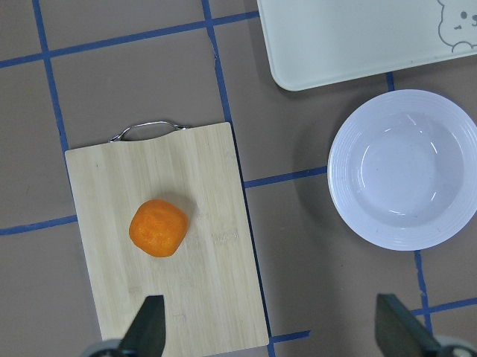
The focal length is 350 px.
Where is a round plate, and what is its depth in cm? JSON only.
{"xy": [403, 160], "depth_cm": 50.2}
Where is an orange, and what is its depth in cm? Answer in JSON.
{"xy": [159, 224], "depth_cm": 43.5}
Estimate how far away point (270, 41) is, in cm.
49.2
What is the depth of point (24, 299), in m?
0.515
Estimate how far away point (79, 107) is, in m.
0.498
